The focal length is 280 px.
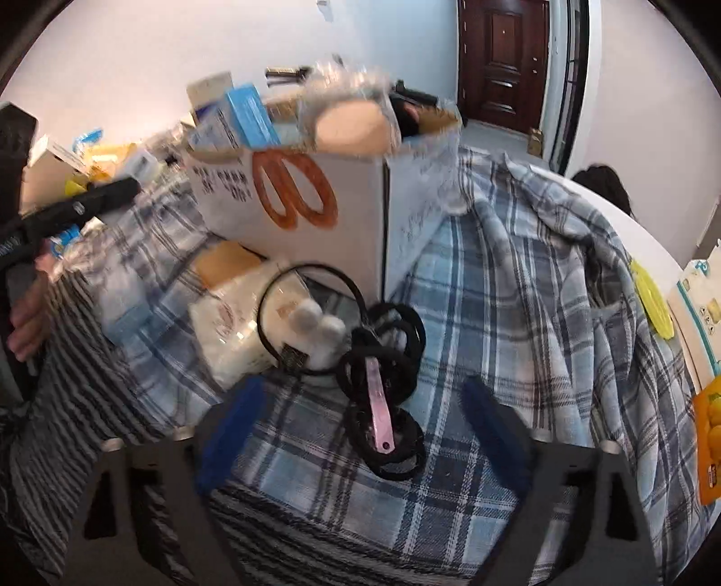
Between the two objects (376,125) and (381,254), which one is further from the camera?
(381,254)

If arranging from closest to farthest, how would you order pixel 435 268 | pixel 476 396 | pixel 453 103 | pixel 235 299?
pixel 476 396, pixel 235 299, pixel 435 268, pixel 453 103

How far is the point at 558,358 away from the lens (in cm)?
12.0

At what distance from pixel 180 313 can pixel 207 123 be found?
0.146 meters

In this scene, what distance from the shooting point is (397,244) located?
0.145 m

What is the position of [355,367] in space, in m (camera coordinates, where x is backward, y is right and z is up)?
(-0.128, -0.002, -0.031)

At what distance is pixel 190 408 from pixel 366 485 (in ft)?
0.347

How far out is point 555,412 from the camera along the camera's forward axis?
0.355ft

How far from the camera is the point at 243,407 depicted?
0.266ft

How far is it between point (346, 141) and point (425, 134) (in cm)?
12.0

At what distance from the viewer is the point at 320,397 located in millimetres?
140

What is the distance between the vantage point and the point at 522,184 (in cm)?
25.8

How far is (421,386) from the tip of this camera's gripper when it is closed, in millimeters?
36

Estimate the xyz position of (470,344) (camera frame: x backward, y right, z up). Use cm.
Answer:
(-15.7, 6.7, -2.6)

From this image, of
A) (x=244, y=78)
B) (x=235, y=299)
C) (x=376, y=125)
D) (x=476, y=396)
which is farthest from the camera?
(x=244, y=78)

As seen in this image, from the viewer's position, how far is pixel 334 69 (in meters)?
0.102

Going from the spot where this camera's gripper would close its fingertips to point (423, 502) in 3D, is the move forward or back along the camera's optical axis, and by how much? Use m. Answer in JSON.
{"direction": "back", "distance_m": 0.028}

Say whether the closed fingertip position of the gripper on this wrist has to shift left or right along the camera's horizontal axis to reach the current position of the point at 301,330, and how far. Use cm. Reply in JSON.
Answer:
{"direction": "left", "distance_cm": 2.8}

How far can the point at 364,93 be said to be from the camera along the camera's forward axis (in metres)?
0.103

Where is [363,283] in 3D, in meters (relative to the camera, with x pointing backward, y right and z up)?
(-0.159, 0.003, 0.010)

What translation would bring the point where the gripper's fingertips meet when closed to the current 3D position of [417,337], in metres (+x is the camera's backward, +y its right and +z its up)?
(-0.014, 0.029, 0.017)

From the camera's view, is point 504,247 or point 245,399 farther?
point 504,247

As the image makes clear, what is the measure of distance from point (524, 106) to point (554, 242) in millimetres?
3920

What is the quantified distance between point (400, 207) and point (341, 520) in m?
0.151

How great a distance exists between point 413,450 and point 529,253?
193mm

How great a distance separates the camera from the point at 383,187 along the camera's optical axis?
0.108 meters

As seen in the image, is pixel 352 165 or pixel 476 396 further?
pixel 352 165
